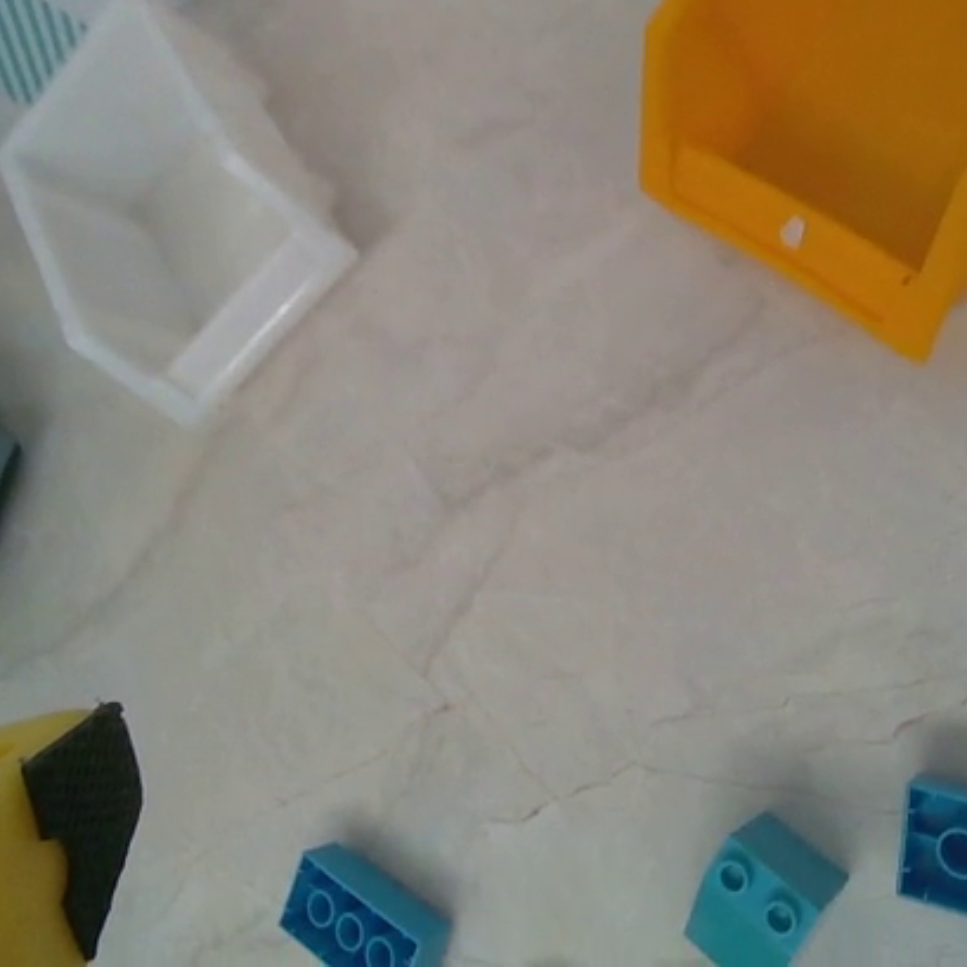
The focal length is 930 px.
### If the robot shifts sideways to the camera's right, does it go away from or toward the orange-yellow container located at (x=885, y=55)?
Toward

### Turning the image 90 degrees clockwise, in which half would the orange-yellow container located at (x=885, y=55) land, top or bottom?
Bottom

